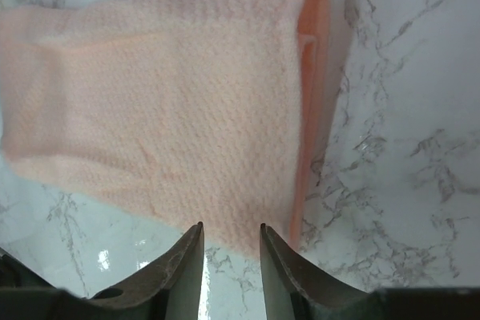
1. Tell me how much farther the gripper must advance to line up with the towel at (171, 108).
Approximately 64 millimetres.
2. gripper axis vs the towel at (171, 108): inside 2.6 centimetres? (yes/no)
no
